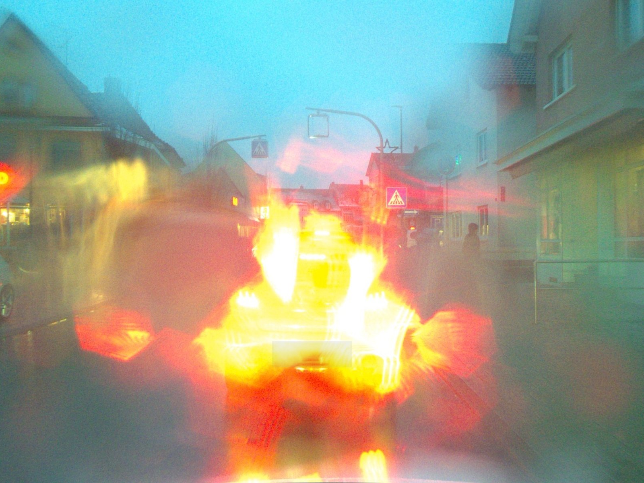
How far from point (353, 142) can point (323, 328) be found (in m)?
18.3

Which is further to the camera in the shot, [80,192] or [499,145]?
[80,192]

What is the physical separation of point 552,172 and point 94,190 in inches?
1044

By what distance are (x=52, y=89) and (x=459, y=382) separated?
3460cm

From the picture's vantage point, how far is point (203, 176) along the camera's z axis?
30.6 metres

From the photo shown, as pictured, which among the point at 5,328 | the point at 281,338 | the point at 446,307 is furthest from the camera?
the point at 446,307

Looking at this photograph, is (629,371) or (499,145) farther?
(499,145)

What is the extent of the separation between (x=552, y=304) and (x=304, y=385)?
8.24 meters

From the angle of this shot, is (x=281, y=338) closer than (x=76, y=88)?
Yes

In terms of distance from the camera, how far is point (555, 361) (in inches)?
298

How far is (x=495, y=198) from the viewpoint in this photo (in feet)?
77.0

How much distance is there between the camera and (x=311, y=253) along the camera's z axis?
6395 mm

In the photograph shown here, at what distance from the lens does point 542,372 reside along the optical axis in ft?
22.9

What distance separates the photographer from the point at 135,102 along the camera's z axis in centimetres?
2076

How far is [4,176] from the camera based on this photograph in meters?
35.4

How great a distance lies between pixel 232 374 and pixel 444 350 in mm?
3651

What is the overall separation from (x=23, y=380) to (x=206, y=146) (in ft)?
94.9

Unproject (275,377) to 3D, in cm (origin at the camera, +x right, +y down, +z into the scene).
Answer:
(-42, 118, 592)

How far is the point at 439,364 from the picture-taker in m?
7.73

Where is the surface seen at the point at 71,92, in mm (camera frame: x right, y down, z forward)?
(-13874, -7852, 36056)

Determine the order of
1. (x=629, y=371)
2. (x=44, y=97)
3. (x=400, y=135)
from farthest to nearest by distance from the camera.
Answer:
1. (x=44, y=97)
2. (x=400, y=135)
3. (x=629, y=371)

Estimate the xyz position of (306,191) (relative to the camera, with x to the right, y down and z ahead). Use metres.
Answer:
(-0.14, -0.44, 6.03)

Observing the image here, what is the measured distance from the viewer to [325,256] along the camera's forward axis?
6438mm
